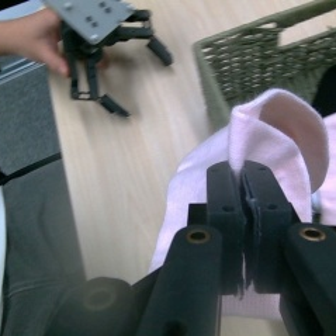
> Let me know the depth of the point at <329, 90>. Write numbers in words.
thirty-four centimetres
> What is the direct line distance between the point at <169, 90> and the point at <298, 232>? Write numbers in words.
thirty-seven centimetres
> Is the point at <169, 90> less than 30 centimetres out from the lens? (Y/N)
N
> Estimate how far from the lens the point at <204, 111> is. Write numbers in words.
thirty-nine centimetres
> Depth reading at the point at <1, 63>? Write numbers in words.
one hundred fifty centimetres
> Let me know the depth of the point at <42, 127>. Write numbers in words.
one hundred thirty-one centimetres
